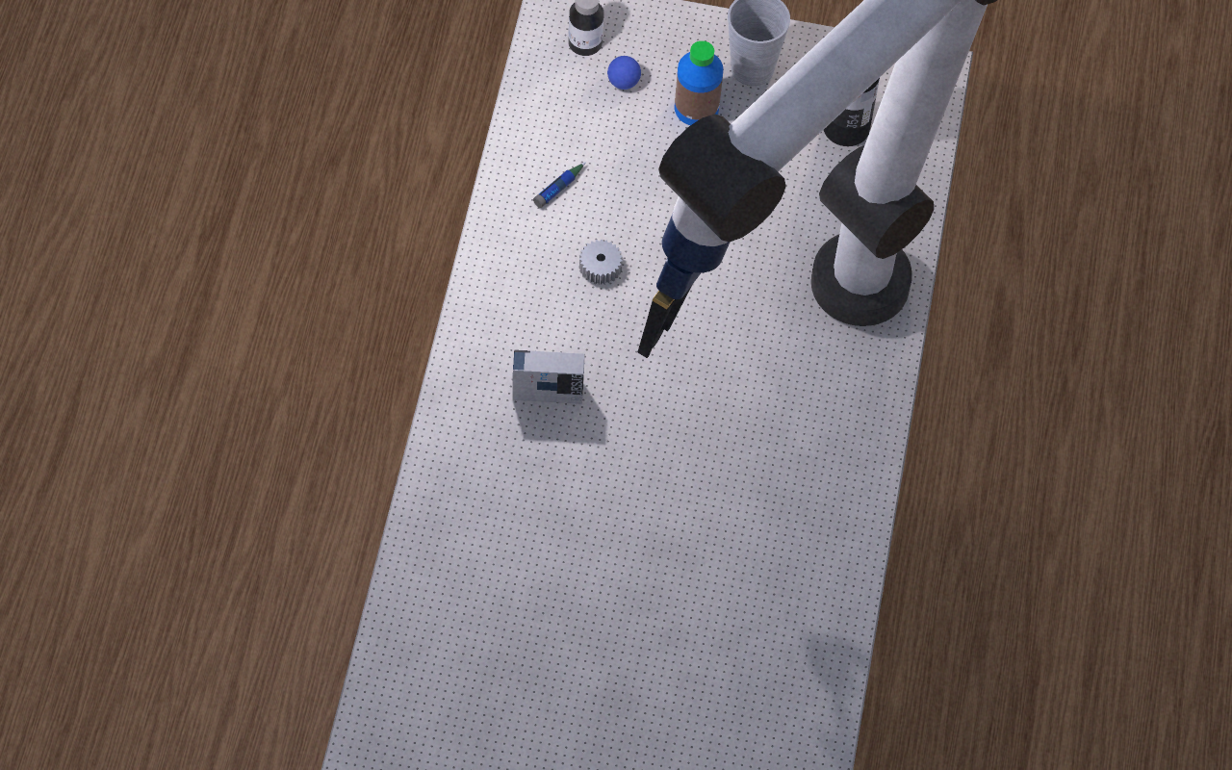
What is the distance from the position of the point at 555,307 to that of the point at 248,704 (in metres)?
0.785

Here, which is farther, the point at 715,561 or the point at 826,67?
the point at 715,561

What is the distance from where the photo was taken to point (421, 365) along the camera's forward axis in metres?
4.404

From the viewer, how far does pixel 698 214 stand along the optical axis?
10.616ft

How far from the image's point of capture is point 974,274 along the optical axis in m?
4.513

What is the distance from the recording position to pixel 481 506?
11.786ft

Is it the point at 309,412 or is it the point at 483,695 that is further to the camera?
the point at 309,412

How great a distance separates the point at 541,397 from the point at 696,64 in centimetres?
46.9

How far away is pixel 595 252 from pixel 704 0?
43.33 inches

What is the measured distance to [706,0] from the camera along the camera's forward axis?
4.746m

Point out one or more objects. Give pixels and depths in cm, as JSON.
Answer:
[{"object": "box", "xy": [548, 376], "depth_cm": 361.2}, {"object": "ball", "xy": [624, 72], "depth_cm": 386.2}]

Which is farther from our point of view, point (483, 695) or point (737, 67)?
point (737, 67)

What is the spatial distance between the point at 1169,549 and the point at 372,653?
4.361 ft

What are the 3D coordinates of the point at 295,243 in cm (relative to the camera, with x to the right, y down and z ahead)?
(-47.1, -20.7, 449.9)

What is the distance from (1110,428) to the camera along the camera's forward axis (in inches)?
172.89

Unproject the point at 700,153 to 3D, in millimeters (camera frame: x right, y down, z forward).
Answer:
(88, -243, 3209)

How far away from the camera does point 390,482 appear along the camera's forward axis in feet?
14.132

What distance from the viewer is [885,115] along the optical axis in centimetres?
345.4
